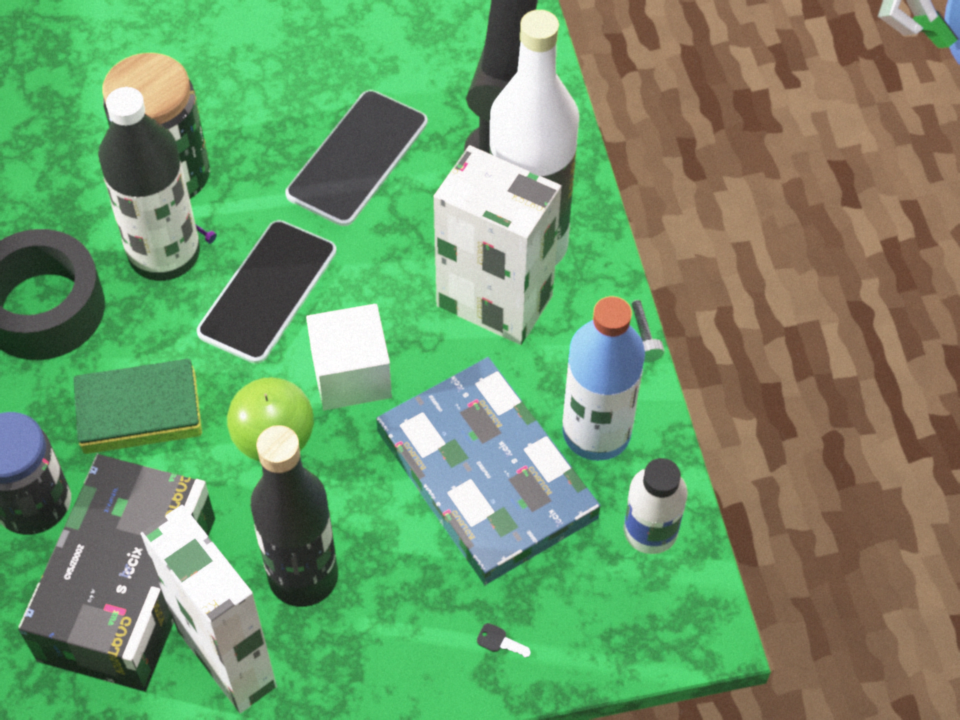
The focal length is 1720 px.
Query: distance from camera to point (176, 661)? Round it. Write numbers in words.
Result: One hundred forty-two centimetres.
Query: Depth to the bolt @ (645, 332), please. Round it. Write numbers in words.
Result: One hundred fifty-seven centimetres.
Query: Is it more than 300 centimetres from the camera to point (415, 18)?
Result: Nope.
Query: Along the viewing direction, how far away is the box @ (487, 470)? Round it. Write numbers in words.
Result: One hundred forty-eight centimetres.
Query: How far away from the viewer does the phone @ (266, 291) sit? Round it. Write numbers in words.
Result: One hundred sixty centimetres.
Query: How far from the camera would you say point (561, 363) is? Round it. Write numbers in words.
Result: One hundred fifty-seven centimetres.
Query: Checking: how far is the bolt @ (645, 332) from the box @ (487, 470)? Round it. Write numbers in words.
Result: Twenty-one centimetres.
